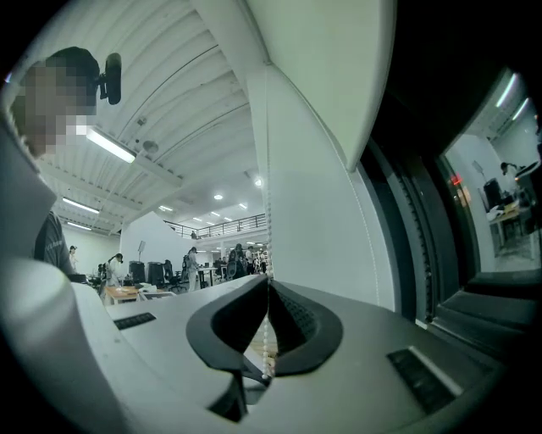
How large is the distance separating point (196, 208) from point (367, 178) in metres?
4.117

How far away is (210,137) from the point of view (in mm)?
1410

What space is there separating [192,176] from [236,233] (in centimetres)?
244.2

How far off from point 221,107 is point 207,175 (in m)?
1.056

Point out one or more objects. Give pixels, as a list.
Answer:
- beads (268,169)

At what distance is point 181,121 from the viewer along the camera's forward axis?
108.9cm

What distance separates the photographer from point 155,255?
326.9 cm

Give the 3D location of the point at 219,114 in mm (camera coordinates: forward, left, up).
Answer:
(1146, 534, 1118)

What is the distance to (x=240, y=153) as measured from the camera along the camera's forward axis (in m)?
1.762

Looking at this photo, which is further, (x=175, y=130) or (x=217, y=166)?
(x=217, y=166)

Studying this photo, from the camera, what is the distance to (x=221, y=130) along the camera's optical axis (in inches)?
53.33

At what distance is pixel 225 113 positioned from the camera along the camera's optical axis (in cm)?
114.2

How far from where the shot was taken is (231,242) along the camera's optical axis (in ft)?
13.388

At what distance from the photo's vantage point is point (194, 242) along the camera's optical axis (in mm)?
4336

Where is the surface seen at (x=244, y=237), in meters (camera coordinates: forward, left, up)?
(3.981, 0.757, -0.685)

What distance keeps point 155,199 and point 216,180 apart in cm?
160.4

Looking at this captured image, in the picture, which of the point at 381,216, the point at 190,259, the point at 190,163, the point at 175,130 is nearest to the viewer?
the point at 381,216

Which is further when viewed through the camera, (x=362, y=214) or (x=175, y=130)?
(x=175, y=130)
